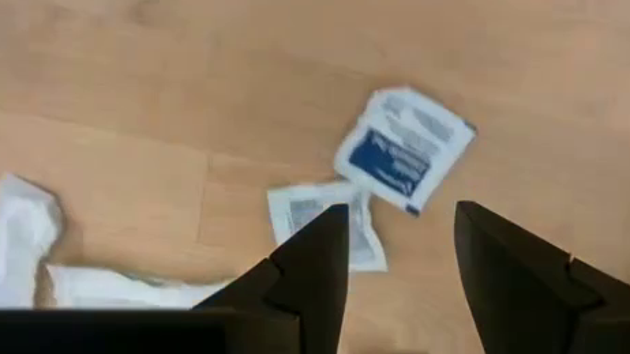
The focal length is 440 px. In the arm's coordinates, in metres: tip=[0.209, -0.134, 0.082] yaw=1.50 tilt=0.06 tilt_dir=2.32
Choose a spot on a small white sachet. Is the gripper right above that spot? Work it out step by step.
Small white sachet: pixel (408, 139)
Spot straight below the gripper: (373, 124)
Error right in the image: about 0.015 m
Error up in the image: about -0.006 m
Image right, in the arm's axes = (cos(yaw), sin(yaw)) = (cos(1.50), sin(1.50)) = (0.071, 0.997)
Image up, in the arm's axes = (-sin(yaw), cos(yaw)) = (-0.997, 0.071)
Move = error right * image right + error up * image up = 0.015 * (0.071, 0.997) + (-0.006) * (-0.997, 0.071) = (0.007, 0.015) m
New position = tip + move = (0.209, -0.134) + (0.007, 0.015) = (0.216, -0.119) m
Distance to move = sqrt(0.007^2 + 0.015^2) = 0.017 m
Lined up (within 0.02 m)? 0.017 < 0.02, so yes
